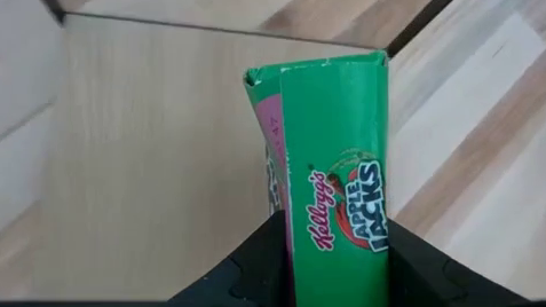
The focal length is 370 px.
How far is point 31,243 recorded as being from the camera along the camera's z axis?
0.759ft

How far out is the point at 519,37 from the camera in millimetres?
323

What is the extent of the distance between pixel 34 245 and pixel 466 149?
1.036 ft

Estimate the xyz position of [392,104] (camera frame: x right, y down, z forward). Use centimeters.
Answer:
(9.4, -3.8, 28.9)

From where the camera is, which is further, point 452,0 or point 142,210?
point 452,0

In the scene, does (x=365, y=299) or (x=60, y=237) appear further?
(x=60, y=237)

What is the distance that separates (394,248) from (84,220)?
0.543 ft

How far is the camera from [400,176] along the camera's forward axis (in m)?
0.279

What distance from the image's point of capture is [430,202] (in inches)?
11.00

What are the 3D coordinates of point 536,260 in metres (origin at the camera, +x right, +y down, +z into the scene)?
(0.211, 0.086, 0.283)

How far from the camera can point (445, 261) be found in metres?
0.072

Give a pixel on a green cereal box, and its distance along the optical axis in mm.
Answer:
(332, 174), 72 mm

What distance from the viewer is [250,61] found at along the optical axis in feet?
0.728

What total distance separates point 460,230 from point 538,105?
0.451 ft

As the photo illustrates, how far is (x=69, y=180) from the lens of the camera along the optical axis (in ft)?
0.633

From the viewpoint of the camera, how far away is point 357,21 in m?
0.298

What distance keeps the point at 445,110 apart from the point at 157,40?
224mm

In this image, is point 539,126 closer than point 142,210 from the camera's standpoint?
No
